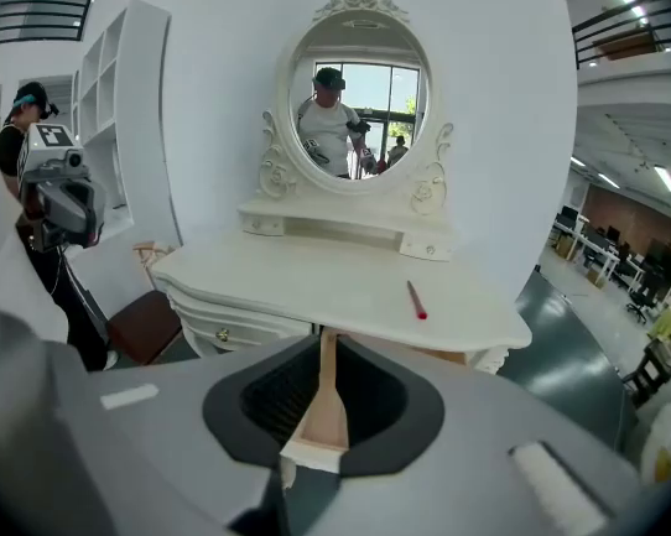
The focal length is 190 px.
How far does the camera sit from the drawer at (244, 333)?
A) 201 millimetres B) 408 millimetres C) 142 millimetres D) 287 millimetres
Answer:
B
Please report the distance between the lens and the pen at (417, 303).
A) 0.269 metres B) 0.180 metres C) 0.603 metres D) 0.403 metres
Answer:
D
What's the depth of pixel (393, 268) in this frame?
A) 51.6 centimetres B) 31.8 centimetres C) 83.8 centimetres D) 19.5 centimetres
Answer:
A
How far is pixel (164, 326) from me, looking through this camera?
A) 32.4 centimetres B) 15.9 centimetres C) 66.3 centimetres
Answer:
C
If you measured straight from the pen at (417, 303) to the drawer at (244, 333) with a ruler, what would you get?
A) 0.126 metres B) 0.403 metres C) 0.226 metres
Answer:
B
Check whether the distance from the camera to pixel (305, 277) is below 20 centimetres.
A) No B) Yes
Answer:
A
